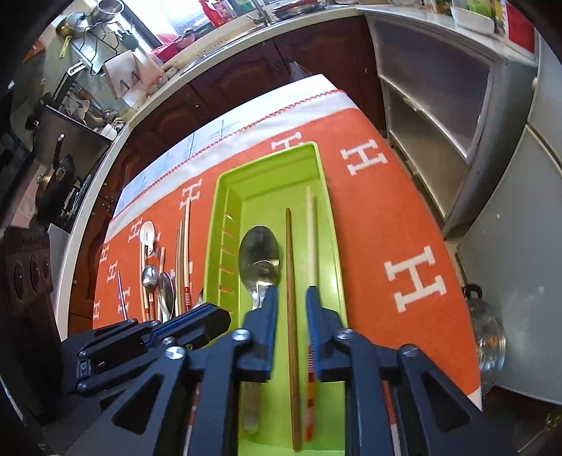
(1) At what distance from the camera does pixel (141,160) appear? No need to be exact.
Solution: approximately 77 cm
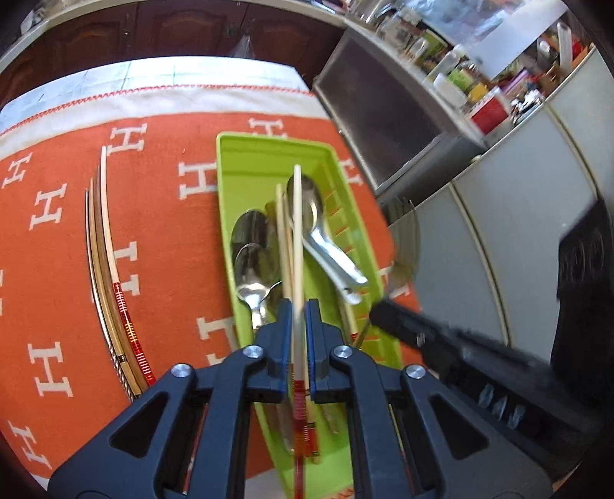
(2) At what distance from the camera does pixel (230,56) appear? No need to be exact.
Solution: approximately 63 cm
